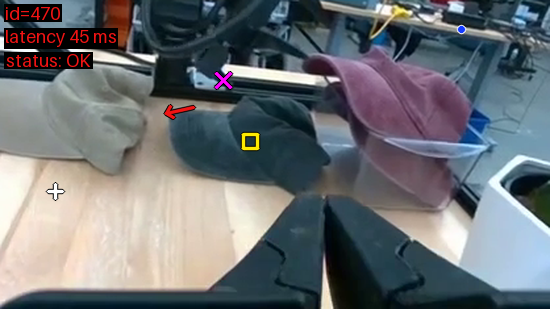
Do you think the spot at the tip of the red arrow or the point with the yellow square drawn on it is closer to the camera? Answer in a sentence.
In this photo, of the spot at the tip of the red arrow and the point with the yellow square drawn on it, the one closer to the camera is the point with the yellow square drawn on it.

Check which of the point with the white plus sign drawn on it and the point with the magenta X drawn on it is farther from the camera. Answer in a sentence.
Comparing how far the point with the white plus sign drawn on it and the point with the magenta X drawn on it are from the camera, the farther is the point with the magenta X drawn on it.

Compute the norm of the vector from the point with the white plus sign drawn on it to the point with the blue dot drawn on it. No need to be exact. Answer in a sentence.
Measured point to point, the point with the white plus sign drawn on it and the point with the blue dot drawn on it are 246 cm apart.

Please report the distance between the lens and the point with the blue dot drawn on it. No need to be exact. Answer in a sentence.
In this image, the depth of the point with the blue dot drawn on it is roughly 238 cm.

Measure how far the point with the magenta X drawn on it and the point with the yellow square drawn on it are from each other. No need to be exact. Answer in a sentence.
The distance separating the point with the magenta X drawn on it and the point with the yellow square drawn on it is roughly 20 cm.

